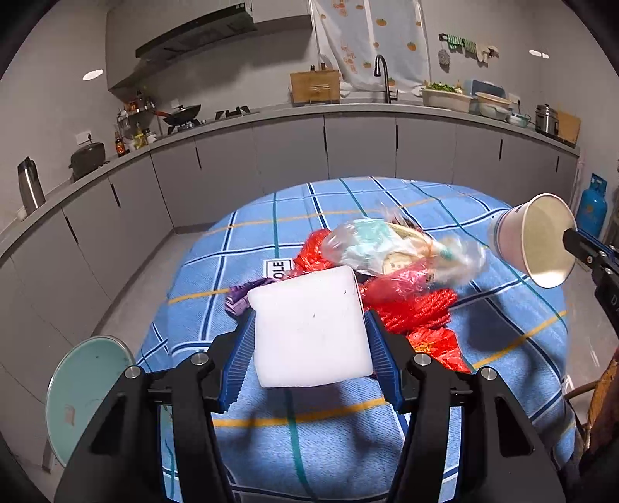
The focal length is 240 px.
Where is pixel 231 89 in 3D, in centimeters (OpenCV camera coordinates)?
(-64.6, -136.0, 155.1)

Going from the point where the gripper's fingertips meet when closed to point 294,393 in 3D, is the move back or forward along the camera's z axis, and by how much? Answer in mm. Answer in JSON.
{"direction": "forward", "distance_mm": 35}

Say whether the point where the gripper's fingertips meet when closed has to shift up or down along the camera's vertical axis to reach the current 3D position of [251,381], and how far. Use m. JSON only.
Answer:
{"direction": "down", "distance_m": 0.070}

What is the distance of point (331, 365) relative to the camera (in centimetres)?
10.0

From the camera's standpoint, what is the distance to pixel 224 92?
155.9 cm

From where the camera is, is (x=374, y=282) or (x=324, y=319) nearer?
(x=324, y=319)

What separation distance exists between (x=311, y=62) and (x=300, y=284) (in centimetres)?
199.6

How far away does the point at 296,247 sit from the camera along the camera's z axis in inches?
13.42

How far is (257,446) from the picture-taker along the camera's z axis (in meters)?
0.128

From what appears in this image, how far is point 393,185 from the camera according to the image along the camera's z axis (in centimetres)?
50.6

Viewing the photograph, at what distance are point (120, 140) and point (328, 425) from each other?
2.435 meters

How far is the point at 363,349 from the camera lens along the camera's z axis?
100mm

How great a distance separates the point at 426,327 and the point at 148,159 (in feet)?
6.157

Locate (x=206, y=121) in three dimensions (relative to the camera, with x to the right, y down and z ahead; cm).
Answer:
(-76.9, -98.6, 145.0)

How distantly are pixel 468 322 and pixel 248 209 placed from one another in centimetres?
41.0

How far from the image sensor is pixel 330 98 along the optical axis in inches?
59.76

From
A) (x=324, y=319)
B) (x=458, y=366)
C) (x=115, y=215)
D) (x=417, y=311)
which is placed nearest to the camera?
(x=324, y=319)

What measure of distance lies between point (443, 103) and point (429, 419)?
1.726 meters

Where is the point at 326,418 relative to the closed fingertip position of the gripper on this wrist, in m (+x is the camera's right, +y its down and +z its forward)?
(0.012, 0.086, 0.016)

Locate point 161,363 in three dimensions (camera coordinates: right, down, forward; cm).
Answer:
(-32.5, 23.7, 40.7)

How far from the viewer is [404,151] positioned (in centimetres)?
129.8

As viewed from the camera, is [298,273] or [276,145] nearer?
[298,273]

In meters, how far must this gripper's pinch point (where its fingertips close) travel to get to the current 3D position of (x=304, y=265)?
0.127

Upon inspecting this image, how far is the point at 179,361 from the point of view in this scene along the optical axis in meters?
0.190

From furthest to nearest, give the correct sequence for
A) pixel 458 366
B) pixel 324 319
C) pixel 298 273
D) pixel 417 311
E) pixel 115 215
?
pixel 115 215 → pixel 298 273 → pixel 417 311 → pixel 458 366 → pixel 324 319

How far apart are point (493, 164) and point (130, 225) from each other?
99.24 inches

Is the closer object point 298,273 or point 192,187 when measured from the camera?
point 298,273
